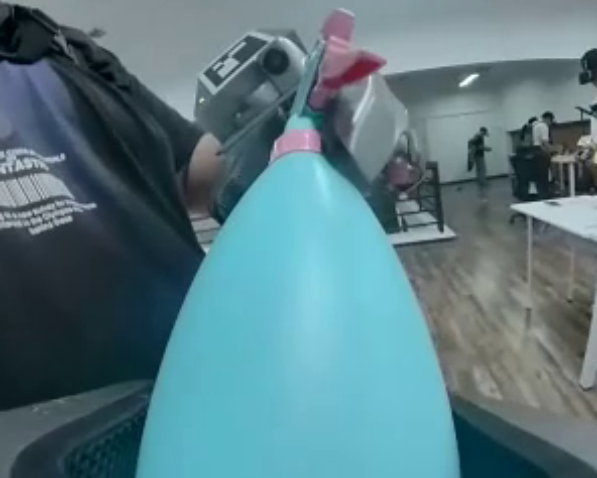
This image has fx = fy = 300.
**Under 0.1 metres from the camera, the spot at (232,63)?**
nope

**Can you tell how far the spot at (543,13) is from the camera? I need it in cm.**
Depth: 273.3 centimetres.

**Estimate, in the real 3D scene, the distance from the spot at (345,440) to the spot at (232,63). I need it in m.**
I get 0.250 metres.

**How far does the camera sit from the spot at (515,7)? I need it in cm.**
The spot at (515,7) sits about 279.2 centimetres away.

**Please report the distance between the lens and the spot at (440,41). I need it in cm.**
319.2 centimetres, roughly.

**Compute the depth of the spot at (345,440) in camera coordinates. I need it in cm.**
Roughly 5.8 centimetres from the viewpoint.

